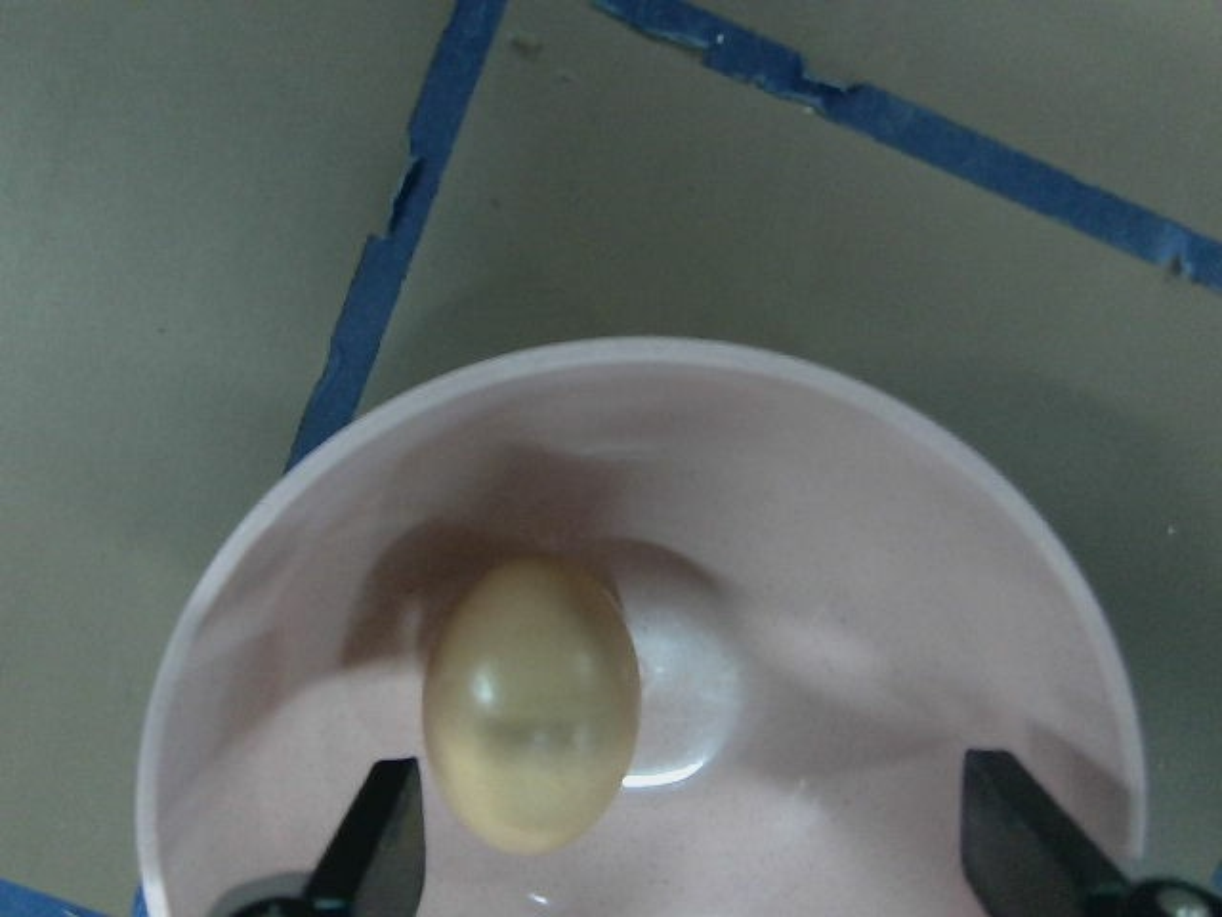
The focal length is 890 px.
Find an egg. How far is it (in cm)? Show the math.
Location: (531, 679)
Edges: (531, 558), (531, 853)
Size in pixels = 853 - 558 = 295 px
True size ≈ 5.5 cm
Distance = focal length * true size / size in pixels = 890 * 5.5 / 295 = 16.6 cm
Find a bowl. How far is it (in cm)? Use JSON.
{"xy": [854, 610], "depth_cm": 18.0}
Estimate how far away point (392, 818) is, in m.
0.13
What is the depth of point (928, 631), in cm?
16.5
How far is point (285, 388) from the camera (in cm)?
18.9
